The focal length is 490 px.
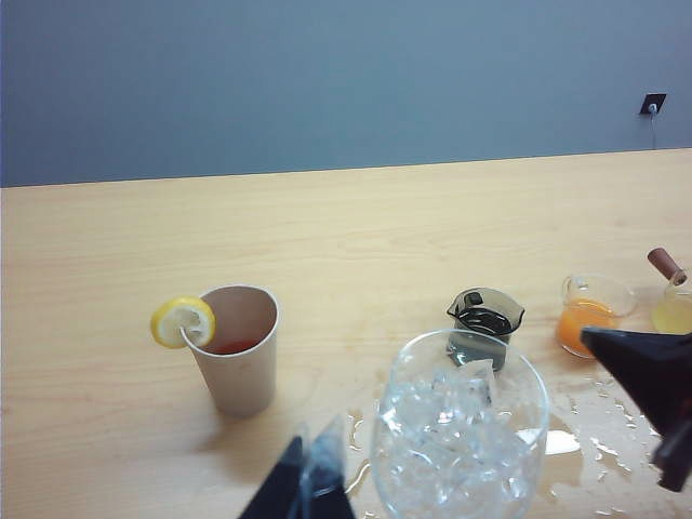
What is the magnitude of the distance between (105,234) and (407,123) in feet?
4.255

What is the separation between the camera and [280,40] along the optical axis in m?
1.496

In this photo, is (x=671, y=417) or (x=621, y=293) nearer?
(x=671, y=417)

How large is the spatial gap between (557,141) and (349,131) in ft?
2.764

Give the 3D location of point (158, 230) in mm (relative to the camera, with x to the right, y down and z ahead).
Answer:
(-244, -37, 611)

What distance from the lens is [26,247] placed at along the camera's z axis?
57.9cm

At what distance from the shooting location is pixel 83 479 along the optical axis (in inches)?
14.51

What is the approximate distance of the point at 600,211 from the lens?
2.211 ft

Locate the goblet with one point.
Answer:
(460, 434)

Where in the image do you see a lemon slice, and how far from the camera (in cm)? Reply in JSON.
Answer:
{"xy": [182, 320], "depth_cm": 36.5}

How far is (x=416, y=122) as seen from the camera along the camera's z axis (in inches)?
67.84

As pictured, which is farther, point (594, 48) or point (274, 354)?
point (594, 48)

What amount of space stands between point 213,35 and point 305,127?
1.279 feet

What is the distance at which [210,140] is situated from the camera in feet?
5.493

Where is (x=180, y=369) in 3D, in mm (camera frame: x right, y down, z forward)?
(-160, 99, 449)

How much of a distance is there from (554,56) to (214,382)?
1.739m

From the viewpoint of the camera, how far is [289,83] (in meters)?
1.581

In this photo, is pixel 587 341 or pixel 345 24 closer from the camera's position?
pixel 587 341

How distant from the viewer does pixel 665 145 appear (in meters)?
2.096

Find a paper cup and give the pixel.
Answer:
(239, 346)
